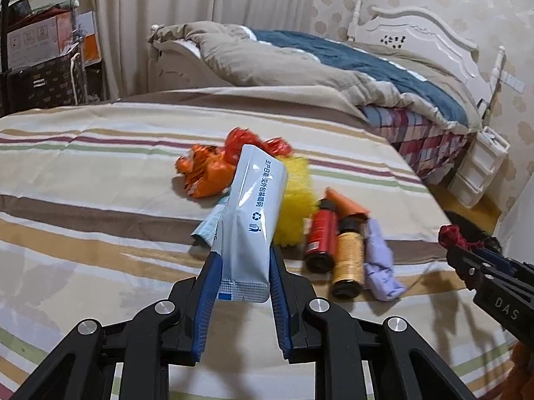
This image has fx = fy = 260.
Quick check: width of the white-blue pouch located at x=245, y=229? Something like 2.8 centimetres.
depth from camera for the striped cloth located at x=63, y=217 That's 19.7 centimetres.
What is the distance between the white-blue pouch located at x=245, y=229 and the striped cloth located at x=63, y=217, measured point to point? That's roughly 18.2 centimetres.
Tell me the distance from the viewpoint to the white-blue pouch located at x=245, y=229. About 12.2 centimetres from the camera.
